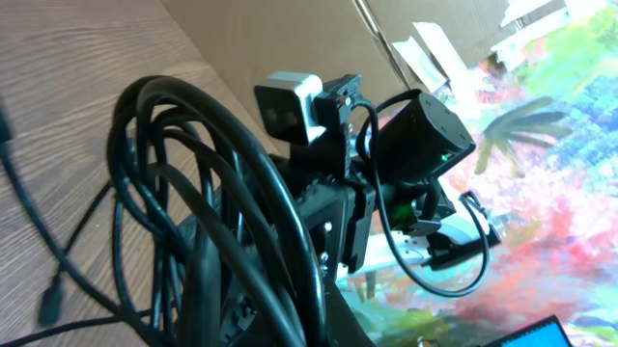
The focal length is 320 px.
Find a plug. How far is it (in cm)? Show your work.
Pixel: (54, 292)
Opposite edges: (46, 326), (56, 275)
Size in the image = sqrt((56 - 46)^2 + (326 - 275)^2) = 52 px
Actual size ≈ 5.1 cm
Depth = focal length * actual size / size in the image = 320 * 5.1 / 52 = 31.4 cm
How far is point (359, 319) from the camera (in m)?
1.417
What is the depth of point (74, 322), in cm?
33.6
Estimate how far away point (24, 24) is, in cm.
45.9
